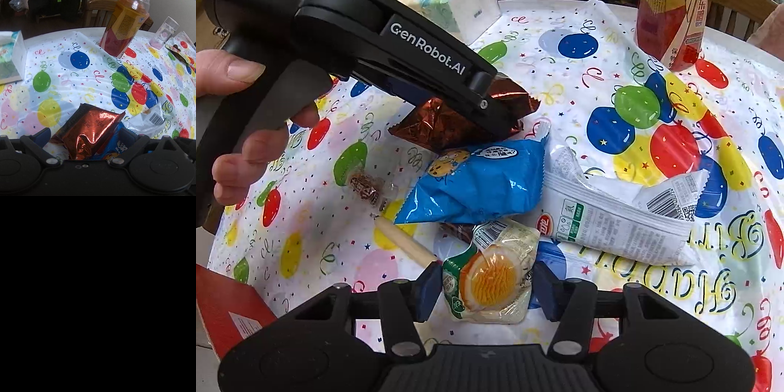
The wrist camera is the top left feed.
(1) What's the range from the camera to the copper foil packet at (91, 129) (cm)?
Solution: 13.4cm
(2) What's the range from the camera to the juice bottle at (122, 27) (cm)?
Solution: 17.5cm
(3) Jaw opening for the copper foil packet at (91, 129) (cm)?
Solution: 7.3cm
